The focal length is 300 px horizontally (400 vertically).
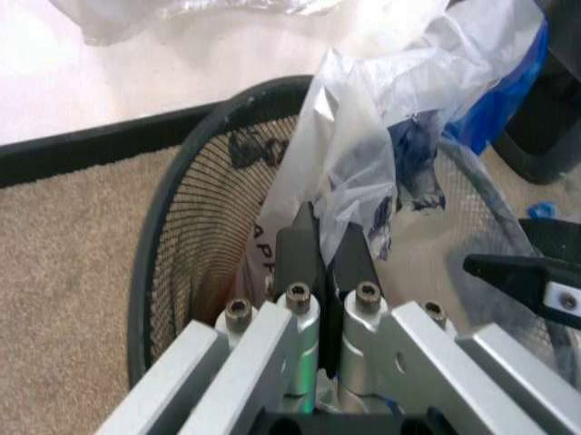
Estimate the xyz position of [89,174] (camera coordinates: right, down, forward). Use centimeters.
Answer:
(-28.5, -4.9, 41.9)

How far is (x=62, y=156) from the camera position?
39.5 centimetres

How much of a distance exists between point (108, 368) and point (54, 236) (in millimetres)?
155

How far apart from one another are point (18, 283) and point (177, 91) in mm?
262

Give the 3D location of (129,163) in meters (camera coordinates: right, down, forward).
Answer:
(-0.240, -0.064, 0.441)

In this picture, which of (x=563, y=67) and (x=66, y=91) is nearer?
(x=66, y=91)

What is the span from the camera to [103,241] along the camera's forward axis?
38.6cm

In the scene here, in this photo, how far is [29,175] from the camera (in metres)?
0.387

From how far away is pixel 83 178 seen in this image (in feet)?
1.358

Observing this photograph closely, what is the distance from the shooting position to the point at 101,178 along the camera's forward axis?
16.56 inches

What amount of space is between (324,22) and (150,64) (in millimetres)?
269

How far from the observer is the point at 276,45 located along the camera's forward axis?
0.454 m

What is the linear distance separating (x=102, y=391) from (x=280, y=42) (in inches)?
16.36

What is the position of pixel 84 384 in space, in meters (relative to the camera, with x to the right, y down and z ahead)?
(-0.220, 0.134, 0.315)

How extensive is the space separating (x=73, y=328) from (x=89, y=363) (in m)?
0.038

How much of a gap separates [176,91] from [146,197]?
122 mm

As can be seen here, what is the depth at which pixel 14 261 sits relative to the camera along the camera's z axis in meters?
0.352

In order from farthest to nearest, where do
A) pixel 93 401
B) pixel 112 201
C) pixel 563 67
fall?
1. pixel 563 67
2. pixel 112 201
3. pixel 93 401

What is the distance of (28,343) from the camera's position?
319mm

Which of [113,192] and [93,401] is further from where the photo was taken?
[113,192]

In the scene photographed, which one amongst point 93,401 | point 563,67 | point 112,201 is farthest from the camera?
point 563,67

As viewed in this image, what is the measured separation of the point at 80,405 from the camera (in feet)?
1.007

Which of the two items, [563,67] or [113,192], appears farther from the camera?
[563,67]
